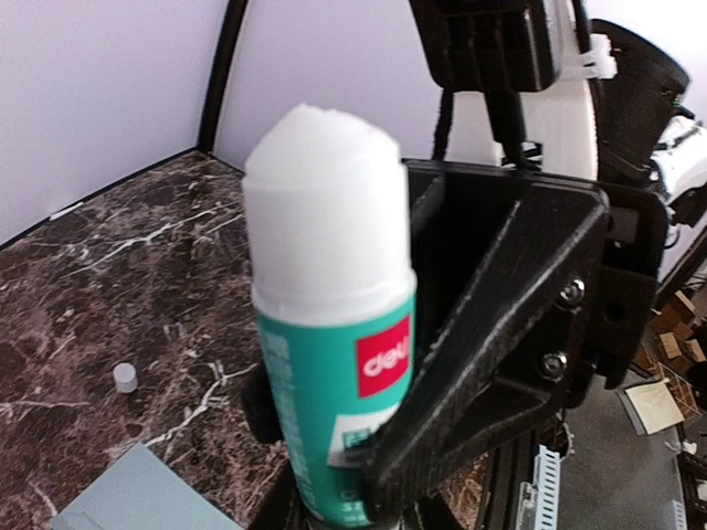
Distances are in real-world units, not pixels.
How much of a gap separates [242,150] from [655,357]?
125.14 inches

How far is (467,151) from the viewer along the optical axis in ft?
0.399

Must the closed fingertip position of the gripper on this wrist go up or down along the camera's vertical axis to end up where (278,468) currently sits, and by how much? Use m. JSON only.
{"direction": "down", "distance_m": 0.146}

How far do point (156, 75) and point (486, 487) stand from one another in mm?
812

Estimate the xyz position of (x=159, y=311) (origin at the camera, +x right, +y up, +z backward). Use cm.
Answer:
(-22.6, -5.5, -42.4)

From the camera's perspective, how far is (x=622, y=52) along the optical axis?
0.110 m

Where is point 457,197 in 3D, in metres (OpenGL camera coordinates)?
(0.033, 0.020, -0.105)

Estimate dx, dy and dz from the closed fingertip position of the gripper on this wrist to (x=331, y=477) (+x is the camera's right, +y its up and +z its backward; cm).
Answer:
(-0.5, 1.7, 3.3)

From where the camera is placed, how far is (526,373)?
0.091 metres

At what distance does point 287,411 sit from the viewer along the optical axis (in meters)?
0.057

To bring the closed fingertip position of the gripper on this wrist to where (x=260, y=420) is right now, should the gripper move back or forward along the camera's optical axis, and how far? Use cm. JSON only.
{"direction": "back", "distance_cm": 2.7}

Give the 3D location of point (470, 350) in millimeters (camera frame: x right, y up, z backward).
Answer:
(21, -14, -60)

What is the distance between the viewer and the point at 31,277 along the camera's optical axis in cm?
37.5

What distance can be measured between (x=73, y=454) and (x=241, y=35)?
2.499 ft

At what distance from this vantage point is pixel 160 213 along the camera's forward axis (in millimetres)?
555

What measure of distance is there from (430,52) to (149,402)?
0.386 m

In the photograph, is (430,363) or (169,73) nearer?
(430,363)

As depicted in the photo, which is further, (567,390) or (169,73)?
(169,73)

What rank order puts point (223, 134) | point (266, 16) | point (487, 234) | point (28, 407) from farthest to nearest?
point (223, 134) → point (266, 16) → point (28, 407) → point (487, 234)

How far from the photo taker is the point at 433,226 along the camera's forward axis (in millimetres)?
106

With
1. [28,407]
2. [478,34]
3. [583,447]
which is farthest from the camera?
[583,447]

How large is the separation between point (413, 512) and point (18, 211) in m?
0.626

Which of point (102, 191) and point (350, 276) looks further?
point (102, 191)

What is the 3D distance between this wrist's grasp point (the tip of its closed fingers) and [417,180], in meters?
0.081

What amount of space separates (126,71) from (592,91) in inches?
25.48

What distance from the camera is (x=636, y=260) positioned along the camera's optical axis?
8.8cm

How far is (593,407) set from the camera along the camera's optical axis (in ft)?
1.772
